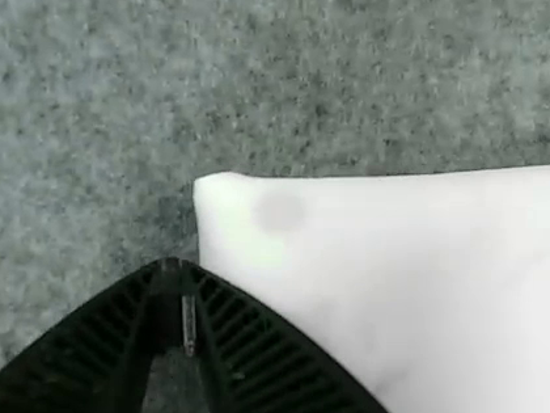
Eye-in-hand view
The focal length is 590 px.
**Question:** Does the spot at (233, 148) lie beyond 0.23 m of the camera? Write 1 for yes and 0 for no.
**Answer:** 0

